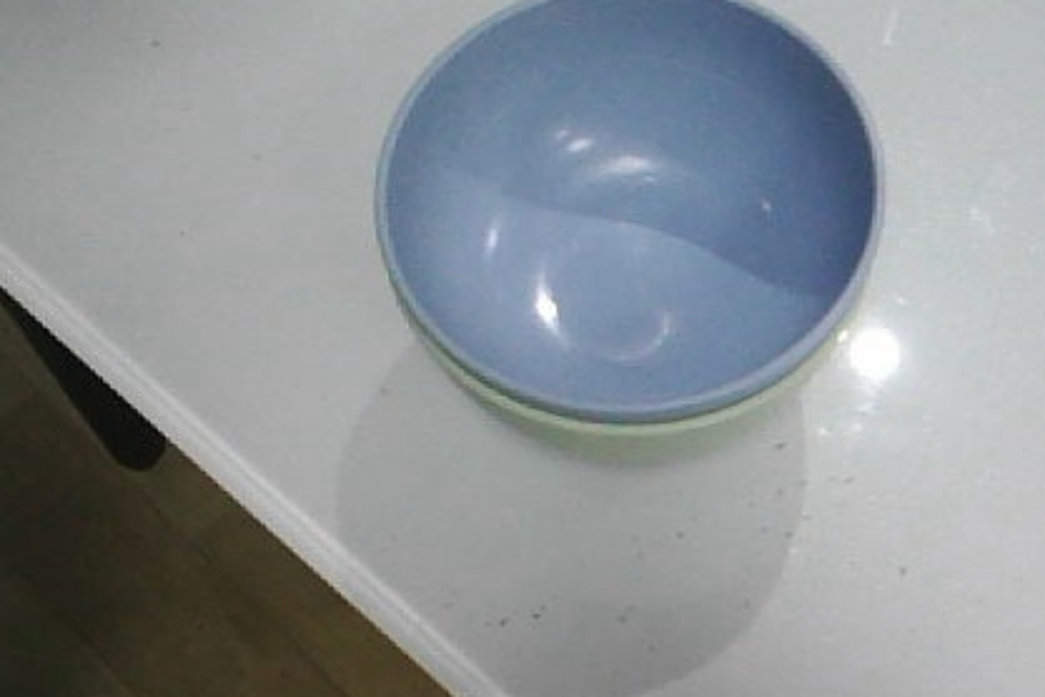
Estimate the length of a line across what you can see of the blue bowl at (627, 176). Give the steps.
Real size ≈ 13.4 cm
Edge pixels: (379, 204), (878, 204)
Apparent size = 878 − 379 = 499 px
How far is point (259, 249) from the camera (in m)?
0.407
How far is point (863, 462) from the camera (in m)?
0.376
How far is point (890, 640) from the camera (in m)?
0.351
